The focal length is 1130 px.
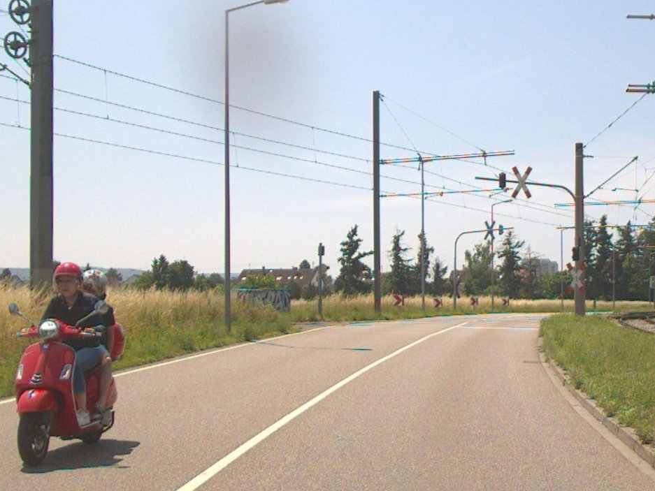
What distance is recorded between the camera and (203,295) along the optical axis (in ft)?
147

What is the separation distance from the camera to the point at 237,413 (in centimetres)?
1354

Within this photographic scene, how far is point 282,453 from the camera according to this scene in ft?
33.6

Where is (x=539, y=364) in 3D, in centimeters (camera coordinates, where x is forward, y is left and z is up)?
(2214, -421, -225)

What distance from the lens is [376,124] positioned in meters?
56.5

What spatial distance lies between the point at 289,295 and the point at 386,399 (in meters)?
36.8

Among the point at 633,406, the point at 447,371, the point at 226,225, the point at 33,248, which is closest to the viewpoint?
the point at 633,406

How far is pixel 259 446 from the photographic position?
10.7 meters

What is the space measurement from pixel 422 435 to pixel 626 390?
11.0 ft

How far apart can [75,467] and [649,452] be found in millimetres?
5049

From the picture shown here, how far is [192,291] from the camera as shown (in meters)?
44.7

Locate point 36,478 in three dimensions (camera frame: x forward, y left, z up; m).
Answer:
(8.95, 2.23, -1.72)

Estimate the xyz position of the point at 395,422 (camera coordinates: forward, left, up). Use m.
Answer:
(12.55, -0.75, -1.89)

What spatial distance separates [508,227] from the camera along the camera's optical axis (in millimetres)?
74225

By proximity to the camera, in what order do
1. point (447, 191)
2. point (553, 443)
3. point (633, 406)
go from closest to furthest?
point (553, 443) → point (633, 406) → point (447, 191)

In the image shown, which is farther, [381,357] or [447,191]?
[447,191]

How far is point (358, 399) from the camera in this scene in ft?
49.5

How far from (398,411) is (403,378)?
4.60 m

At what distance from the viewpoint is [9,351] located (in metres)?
19.5

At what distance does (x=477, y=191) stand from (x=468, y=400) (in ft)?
127

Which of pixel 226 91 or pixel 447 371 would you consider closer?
pixel 447 371

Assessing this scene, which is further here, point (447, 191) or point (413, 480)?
point (447, 191)

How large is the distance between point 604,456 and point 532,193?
119 ft
